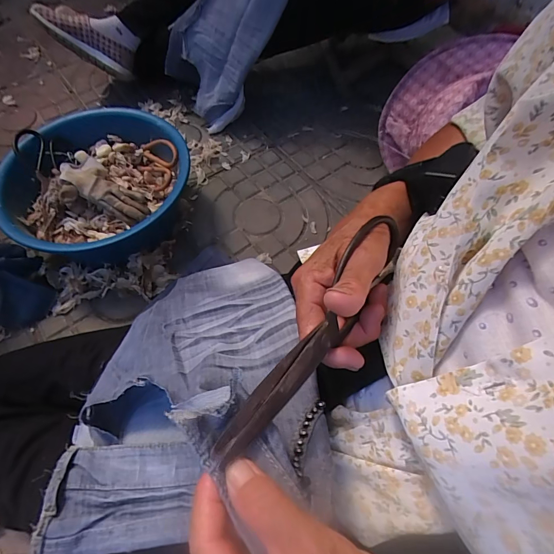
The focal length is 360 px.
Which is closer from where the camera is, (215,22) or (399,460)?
(399,460)

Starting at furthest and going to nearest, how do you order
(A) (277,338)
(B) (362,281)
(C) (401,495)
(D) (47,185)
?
(D) (47,185) > (A) (277,338) > (C) (401,495) > (B) (362,281)

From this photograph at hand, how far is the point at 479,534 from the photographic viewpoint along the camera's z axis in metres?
0.176

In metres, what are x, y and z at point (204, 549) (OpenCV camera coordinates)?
(-0.033, 0.122, 0.161)

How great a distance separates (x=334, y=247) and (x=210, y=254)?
44.4cm

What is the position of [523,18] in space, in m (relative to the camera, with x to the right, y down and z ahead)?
(0.626, -0.662, 0.937)

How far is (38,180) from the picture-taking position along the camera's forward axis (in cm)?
62.0

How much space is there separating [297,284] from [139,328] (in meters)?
0.189

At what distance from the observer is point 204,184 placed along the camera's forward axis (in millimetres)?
753

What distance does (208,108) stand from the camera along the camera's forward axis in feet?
2.556

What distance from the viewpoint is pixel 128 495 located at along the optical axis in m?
0.311

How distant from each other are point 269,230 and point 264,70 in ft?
1.436

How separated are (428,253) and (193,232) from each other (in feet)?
1.772

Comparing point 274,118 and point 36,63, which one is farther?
point 36,63

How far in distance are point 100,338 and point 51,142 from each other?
17.52 inches

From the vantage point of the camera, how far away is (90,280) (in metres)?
0.625

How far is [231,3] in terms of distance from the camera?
617mm

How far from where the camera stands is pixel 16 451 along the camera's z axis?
1.196 feet

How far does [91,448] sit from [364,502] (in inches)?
9.76

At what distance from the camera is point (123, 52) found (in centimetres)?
75.8

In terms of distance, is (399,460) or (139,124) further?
(139,124)

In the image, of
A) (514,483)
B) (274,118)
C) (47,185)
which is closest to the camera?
(514,483)

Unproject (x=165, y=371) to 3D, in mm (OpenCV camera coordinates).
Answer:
(-97, 81, 300)
